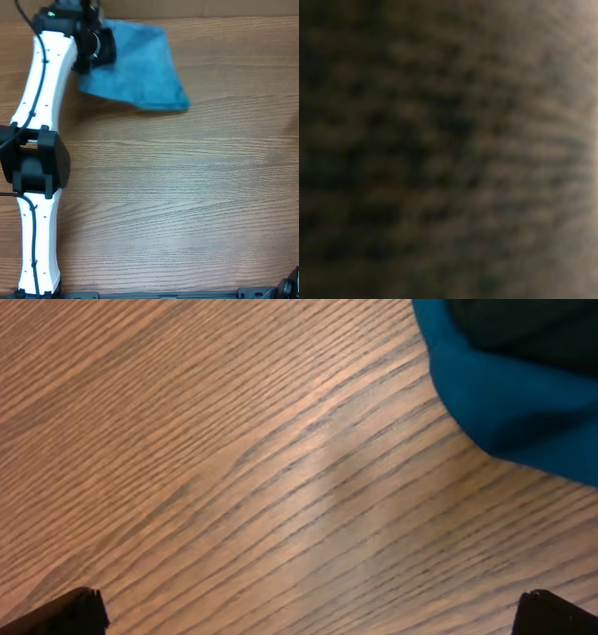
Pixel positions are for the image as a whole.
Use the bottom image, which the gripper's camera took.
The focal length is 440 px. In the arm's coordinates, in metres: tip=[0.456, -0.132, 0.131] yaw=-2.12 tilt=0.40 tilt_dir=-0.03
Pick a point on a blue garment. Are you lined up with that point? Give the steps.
Blue garment: pixel (584, 425)
Where the gripper would land: (364, 497)
Error right in the picture ≈ 0.087 m
Error up in the picture ≈ 0.039 m
Picture right, in the arm's axes = (cos(yaw), sin(yaw)) = (cos(-2.12), sin(-2.12)) = (-0.522, -0.853)
Picture up, in the arm's axes = (-sin(yaw), cos(yaw)) = (0.853, -0.522)
Move = error right · picture right + error up · picture up = 0.087 · (-0.522, -0.853) + 0.039 · (0.853, -0.522) = (-0.012, -0.095) m
New position = tip + move = (0.456, -0.132) + (-0.012, -0.095) = (0.444, -0.227) m
Distance to move = √((-0.012)² + (-0.095)²) = 0.096 m
Lined up (within 0.02 m)? 0.096 ≥ 0.02, so no
